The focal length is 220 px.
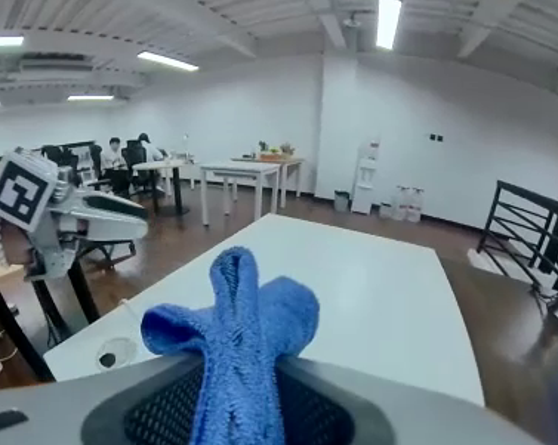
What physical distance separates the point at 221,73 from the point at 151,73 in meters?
2.044

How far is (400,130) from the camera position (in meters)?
3.301

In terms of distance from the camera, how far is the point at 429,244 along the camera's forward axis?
106.41 inches

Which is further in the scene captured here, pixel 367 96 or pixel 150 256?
pixel 367 96

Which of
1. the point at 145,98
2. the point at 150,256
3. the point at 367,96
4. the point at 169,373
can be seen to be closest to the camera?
the point at 169,373

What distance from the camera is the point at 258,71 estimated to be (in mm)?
3819

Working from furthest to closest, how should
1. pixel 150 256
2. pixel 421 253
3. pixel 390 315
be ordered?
pixel 150 256 > pixel 421 253 > pixel 390 315

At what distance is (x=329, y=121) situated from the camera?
3607mm

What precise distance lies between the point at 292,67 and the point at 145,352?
14.907 ft

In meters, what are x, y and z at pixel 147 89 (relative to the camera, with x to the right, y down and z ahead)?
(-3.142, -3.431, 4.531)

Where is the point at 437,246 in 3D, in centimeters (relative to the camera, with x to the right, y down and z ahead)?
(207.3, 27.5, 267.4)

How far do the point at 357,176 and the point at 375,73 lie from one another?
170.4cm

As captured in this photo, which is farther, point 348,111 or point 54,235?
point 348,111

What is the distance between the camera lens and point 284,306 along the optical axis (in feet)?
0.343

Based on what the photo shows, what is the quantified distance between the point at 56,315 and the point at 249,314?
1.768 m

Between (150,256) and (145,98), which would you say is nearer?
(150,256)

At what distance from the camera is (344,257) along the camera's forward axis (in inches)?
23.02

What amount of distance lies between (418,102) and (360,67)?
3.441 ft

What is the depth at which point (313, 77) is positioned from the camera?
360.7 cm

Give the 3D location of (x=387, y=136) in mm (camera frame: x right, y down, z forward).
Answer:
(1740, -1362, 3387)

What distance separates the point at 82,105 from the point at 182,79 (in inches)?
107.65

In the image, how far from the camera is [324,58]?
3.310 meters

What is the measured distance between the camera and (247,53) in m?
3.565
